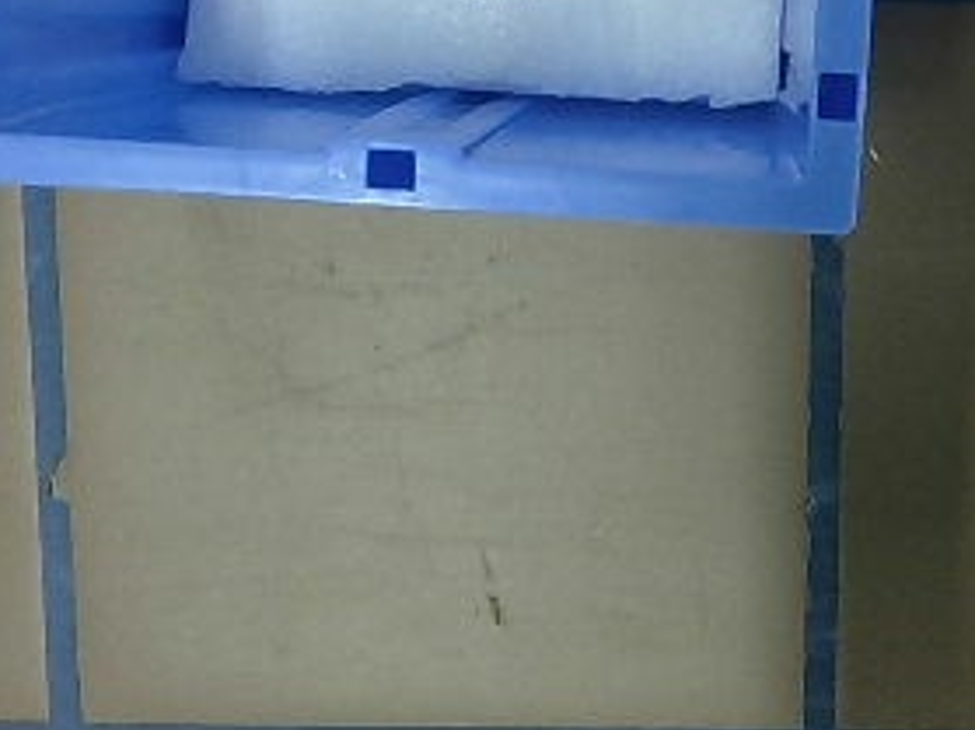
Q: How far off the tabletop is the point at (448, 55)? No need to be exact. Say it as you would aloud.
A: Three centimetres.
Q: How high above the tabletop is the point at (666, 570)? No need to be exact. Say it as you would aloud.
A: Zero centimetres.
